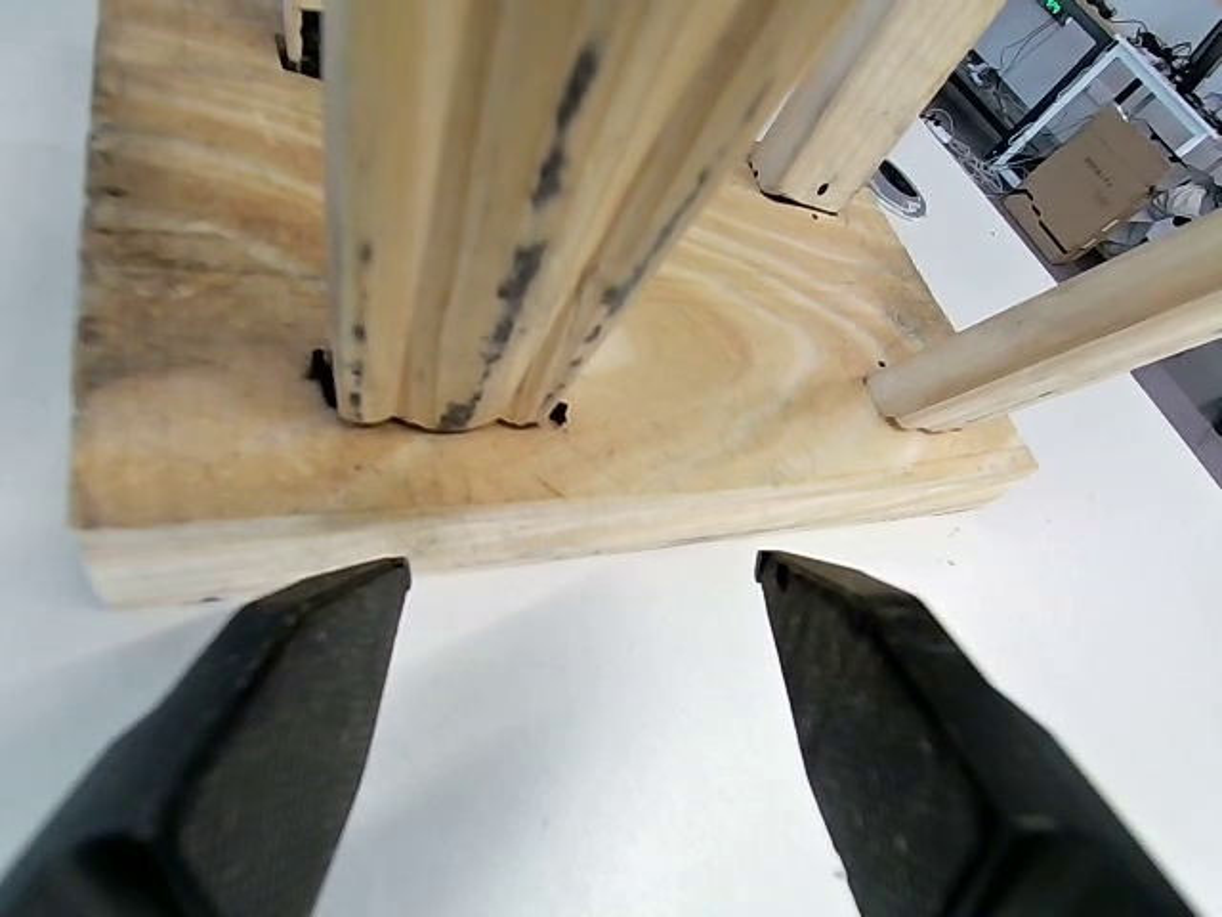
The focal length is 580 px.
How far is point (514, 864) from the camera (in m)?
0.11
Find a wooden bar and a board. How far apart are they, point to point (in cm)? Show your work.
Wooden bar: pixel (1148, 304), depth ≈ 13.7 cm
Board: pixel (722, 419), depth ≈ 15.3 cm
Offset across the image ≈ 10.1 cm
Depth offset = 15.3 − 13.7 = 1.6 cm
Distance = √(offset across the image² + depth offset²) = √(10.1² + 1.6²) = 10.2 cm
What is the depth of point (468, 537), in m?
0.12
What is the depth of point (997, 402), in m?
0.17
